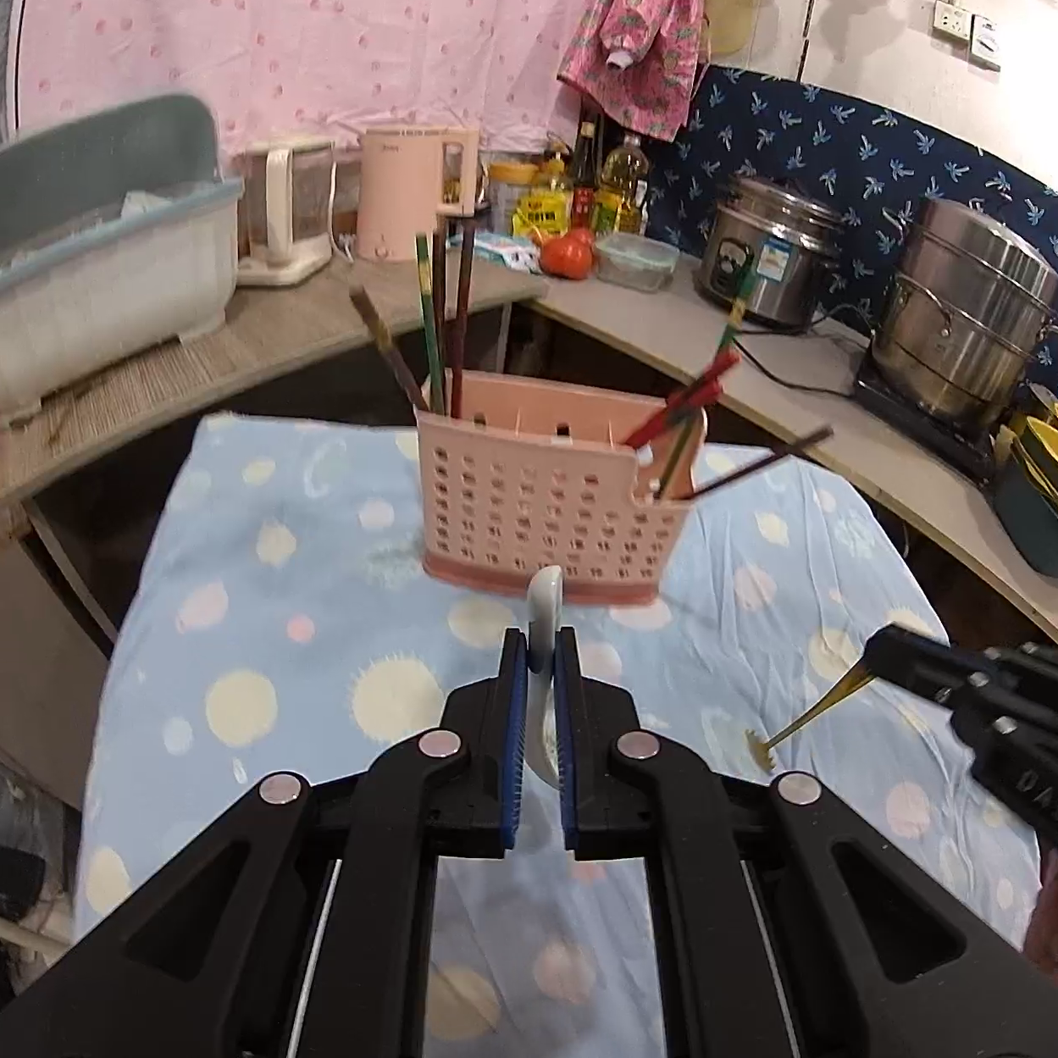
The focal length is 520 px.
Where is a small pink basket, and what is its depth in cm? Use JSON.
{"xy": [517, 497], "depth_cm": 33.0}
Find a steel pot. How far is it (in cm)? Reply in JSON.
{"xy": [941, 345], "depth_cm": 55.2}
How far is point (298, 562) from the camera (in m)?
0.376
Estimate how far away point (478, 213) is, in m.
0.923
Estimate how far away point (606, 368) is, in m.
0.885
